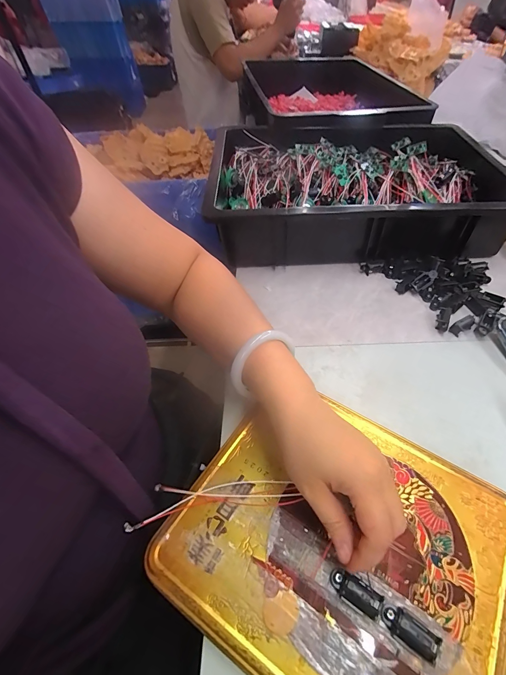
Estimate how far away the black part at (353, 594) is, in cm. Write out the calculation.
Edges: (331, 574), (381, 610)
Real span ≈ 4.2 cm
Apparent span = √((381 − 331)² + (610 − 574)²) = 62 px
Focal length ≈ 320 px
Depth = focal length × real span ÷ apparent span = 320 × 4.2 ÷ 62 = 21.7 cm
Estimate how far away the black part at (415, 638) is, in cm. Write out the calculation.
Edges: (382, 608), (438, 653)
Real span ≈ 4.5 cm
Apparent span = √((438 − 382)² + (653 − 608)²) = 72 px
Depth = focal length × real span ÷ apparent span = 320 × 4.5 ÷ 72 = 20.0 cm
